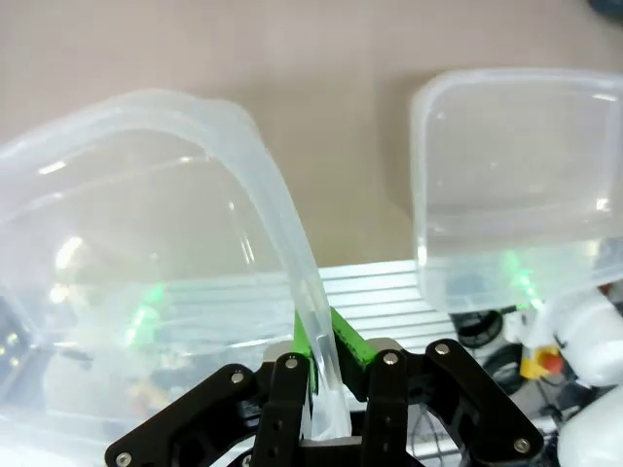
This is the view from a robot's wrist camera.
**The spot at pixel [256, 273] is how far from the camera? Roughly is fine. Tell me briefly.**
0.36 m, roughly.

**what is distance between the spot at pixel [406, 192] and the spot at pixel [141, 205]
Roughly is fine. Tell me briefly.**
Roughly 0.27 m.

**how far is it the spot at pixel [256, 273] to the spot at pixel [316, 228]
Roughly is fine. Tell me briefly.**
~0.08 m

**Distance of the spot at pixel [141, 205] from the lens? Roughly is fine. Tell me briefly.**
0.34 m, roughly.

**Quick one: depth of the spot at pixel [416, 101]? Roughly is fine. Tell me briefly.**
0.30 m from the camera.

